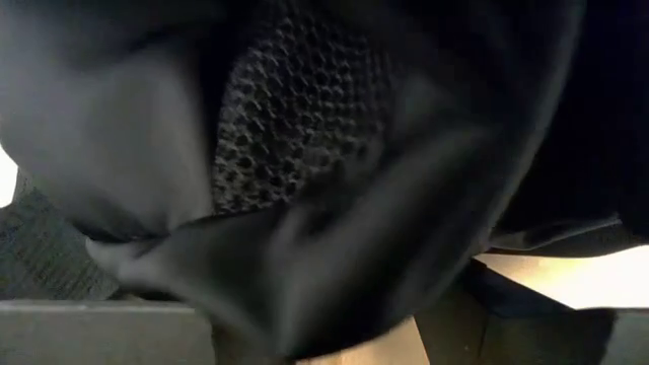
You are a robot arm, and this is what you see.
Compare the depth of the spot at pixel (244, 338) and the spot at pixel (455, 343). Which is farther? -> spot at pixel (455, 343)
In this picture, how far from the camera is the spot at pixel (444, 333) (inches)? Roughly is fine. Digits only. -> 3
What's the distance between the spot at pixel (586, 318) and the spot at pixel (467, 343) (inches)? Roughly is fine. Digits only. -> 1
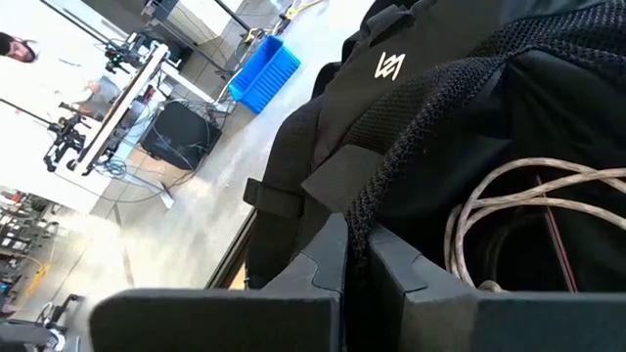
Compare the depth of the spot at pixel (97, 162) and the spot at pixel (578, 203). Which is farther? -> spot at pixel (97, 162)
In this picture, how far from the camera is the spot at pixel (194, 122) (inches)? Roughly is fine. Digits only. -> 106
What's the distance between the spot at pixel (305, 302) and the spot at pixel (240, 183) (inches)? Roughly is fine. Digits only. -> 84
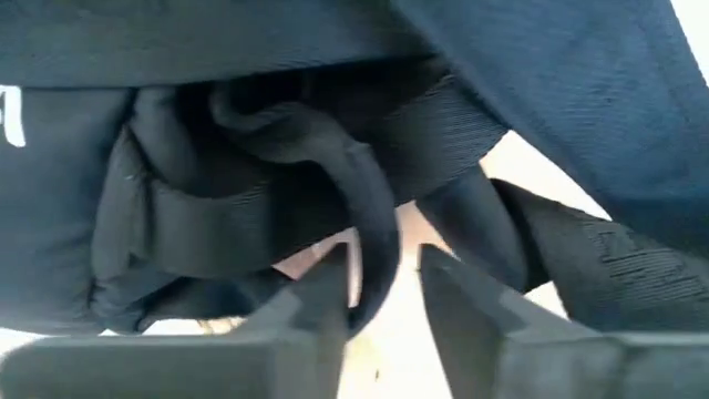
In this picture, how far from the camera is the backpack located at (374, 276) (inches)? Roughly is fine. Digits only. -> 4
What's the distance between the spot at pixel (28, 181) and the spot at pixel (424, 53) (inches)? Roughly is fine. Digits only. -> 4
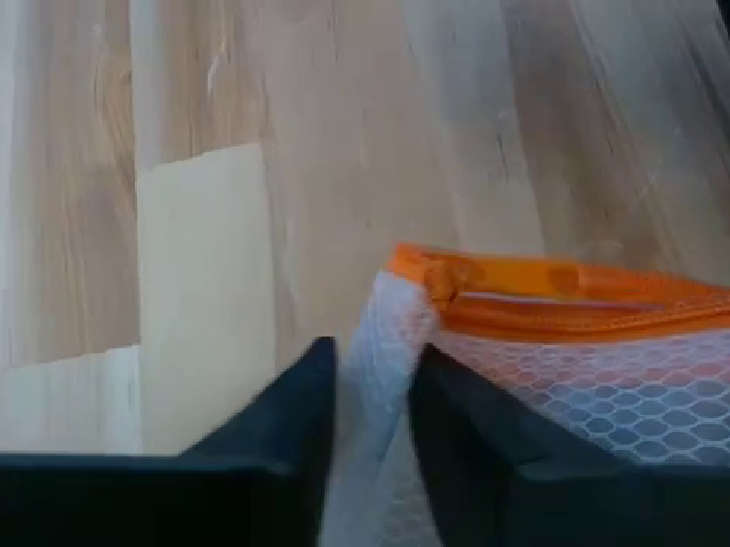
In this picture, how far from the camera is the spot at pixel (502, 303) (inches)? Roughly is fine. Digits only. -> 4
What's the distance between the spot at pixel (17, 148) and the spot at pixel (292, 496) (inches)? Roughly is fine. Digits only. -> 6
